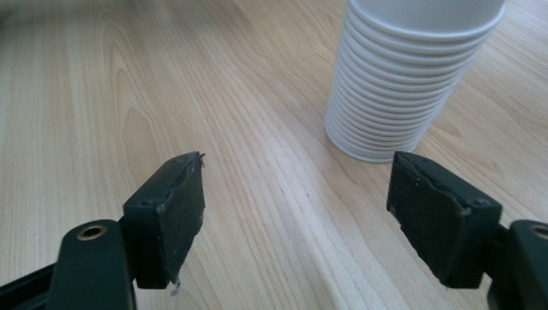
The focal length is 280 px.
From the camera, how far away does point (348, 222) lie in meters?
0.178

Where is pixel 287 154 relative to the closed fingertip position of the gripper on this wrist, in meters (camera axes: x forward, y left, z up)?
(0.097, -0.002, 0.007)

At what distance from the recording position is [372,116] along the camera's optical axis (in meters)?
0.166

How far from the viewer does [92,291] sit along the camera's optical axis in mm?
49

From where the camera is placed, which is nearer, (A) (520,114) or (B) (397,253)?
(B) (397,253)

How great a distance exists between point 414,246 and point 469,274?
0.017 metres

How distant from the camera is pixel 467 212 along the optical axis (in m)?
0.066

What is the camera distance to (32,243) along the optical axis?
178mm

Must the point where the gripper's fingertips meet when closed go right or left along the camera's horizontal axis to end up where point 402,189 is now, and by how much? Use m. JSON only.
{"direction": "right", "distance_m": 0.033}

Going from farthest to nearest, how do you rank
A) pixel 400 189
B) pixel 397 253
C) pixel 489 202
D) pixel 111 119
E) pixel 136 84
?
pixel 136 84
pixel 111 119
pixel 397 253
pixel 400 189
pixel 489 202

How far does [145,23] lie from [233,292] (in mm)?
298

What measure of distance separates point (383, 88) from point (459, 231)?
97 millimetres

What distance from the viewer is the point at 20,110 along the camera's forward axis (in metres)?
0.244

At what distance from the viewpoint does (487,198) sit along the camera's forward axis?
68 mm

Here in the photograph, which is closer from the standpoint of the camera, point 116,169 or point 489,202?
point 489,202

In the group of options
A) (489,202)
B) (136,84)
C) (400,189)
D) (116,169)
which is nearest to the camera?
(489,202)

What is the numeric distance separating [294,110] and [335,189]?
0.253 ft

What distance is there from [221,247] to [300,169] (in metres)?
0.075

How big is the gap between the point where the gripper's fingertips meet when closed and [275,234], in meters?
0.077

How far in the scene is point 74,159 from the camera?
0.699 feet

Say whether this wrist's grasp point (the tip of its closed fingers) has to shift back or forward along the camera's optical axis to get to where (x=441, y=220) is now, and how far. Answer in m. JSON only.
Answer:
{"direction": "back", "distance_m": 0.039}

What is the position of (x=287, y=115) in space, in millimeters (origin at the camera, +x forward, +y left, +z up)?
(230, -12, 32)

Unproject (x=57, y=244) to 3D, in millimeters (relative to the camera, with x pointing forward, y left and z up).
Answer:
(177, 137, -57)

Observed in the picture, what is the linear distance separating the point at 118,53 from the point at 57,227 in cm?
18.3

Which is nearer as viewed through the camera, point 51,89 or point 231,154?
point 231,154

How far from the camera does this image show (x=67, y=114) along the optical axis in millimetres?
240

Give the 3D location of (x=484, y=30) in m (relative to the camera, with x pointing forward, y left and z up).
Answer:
(0.123, -0.093, 0.055)
